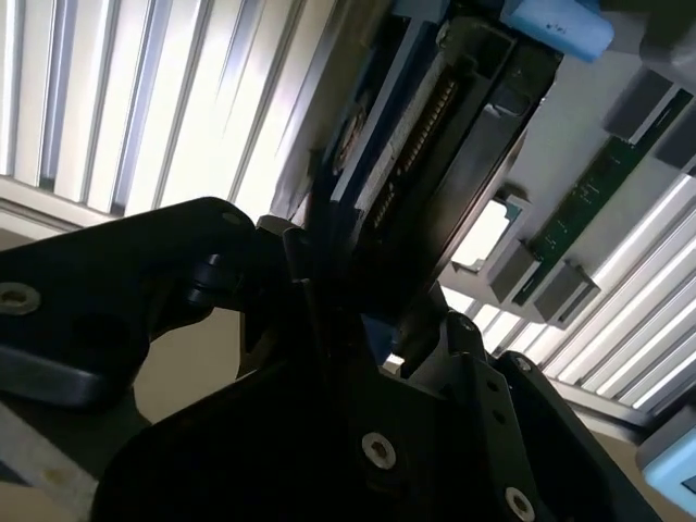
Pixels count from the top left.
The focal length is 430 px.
Query: How far does the surface at x=481, y=386 lie from the point of view of this shot?
Result: 3.6 inches
Query: Camera distance of the surface at x=655, y=46?
Result: 3.6 inches
Query: Which of the surface at x=139, y=110 and the surface at x=178, y=426 is at the front, depth-wise?
Result: the surface at x=178, y=426
Query: How far does the surface at x=645, y=344 lie from the point of view of this shot?
Result: 12.4 inches
Query: What's the depth to the surface at x=568, y=342?
Result: 12.3 inches
Query: Checking: how far is the surface at x=587, y=113 from my camera right now?
Result: 8.7 inches
